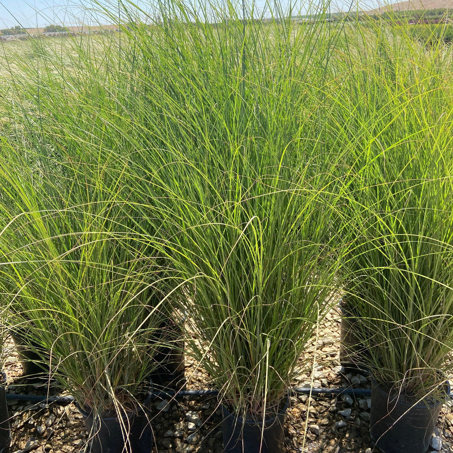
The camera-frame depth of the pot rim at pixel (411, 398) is 1.79 meters.
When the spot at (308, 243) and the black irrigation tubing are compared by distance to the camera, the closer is the spot at (308, 243).
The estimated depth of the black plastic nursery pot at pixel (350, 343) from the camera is 2.16 meters.
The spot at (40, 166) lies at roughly 1.97 meters from the camera.
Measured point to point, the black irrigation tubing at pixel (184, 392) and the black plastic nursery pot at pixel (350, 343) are 0.57 meters apart.
